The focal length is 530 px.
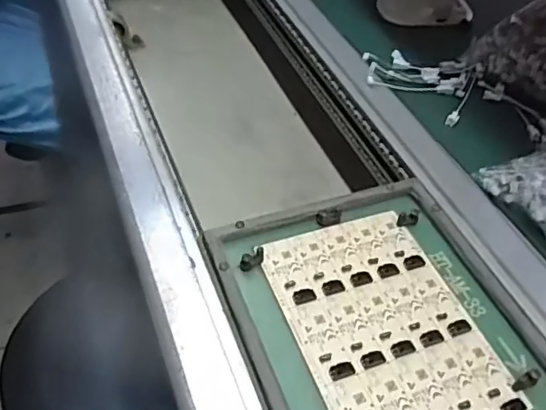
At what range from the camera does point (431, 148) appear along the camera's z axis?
51.0 cm

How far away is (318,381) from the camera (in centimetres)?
35.1

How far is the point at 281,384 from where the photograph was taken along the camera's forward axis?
34.2 centimetres

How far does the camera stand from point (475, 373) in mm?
359

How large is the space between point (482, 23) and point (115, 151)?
0.481 metres

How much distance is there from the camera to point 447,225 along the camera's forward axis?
1.475ft

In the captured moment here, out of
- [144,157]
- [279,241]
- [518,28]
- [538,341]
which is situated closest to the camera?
[538,341]

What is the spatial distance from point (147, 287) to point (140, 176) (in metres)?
0.114

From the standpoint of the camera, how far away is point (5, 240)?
4.624 ft

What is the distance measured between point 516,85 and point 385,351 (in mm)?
363

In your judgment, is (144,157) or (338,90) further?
(338,90)

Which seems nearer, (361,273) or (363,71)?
(361,273)

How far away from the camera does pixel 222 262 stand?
1.350 ft

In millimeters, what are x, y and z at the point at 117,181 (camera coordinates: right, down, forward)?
(-132, -19, 469)

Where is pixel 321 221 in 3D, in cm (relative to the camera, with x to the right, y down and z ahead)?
(4.2, 1.5, 44.9)

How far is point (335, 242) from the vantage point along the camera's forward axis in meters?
0.439

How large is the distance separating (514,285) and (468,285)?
34mm

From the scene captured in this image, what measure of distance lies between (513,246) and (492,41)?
264mm

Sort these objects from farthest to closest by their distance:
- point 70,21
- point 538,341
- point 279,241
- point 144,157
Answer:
point 70,21
point 144,157
point 279,241
point 538,341

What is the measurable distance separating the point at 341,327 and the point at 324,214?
106mm

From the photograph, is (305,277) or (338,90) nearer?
(305,277)

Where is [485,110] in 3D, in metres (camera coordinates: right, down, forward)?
(0.228, -0.100, 0.568)

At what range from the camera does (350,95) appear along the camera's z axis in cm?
58.0
